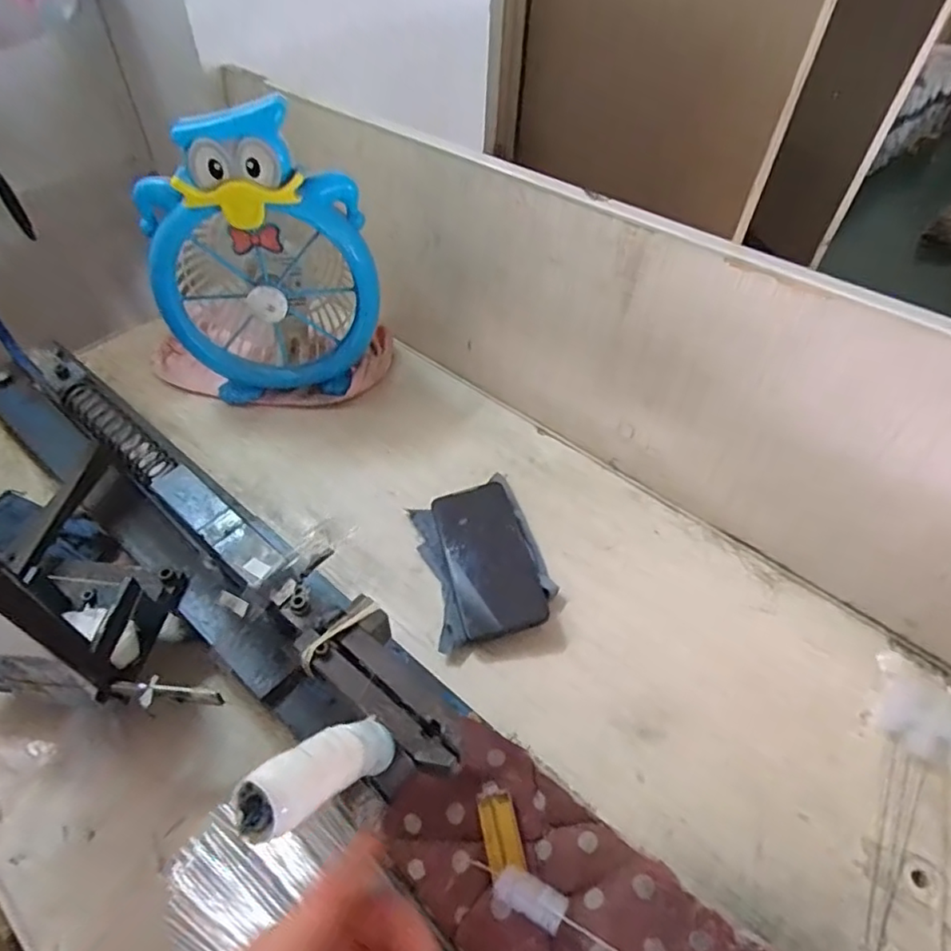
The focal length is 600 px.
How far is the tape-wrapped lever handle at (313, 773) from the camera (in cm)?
26.2
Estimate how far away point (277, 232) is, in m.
0.576
